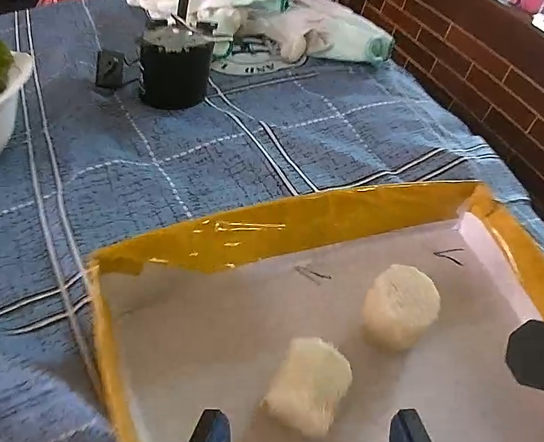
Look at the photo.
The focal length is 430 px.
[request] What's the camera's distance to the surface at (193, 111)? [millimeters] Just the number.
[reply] 328
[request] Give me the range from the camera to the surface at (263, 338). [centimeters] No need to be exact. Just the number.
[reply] 20
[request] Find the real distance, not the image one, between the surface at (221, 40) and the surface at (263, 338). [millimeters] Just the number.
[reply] 292
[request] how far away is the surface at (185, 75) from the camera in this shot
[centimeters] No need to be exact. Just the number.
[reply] 31
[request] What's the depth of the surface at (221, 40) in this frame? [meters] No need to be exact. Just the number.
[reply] 0.38
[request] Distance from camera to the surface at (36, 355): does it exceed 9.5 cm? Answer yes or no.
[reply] yes
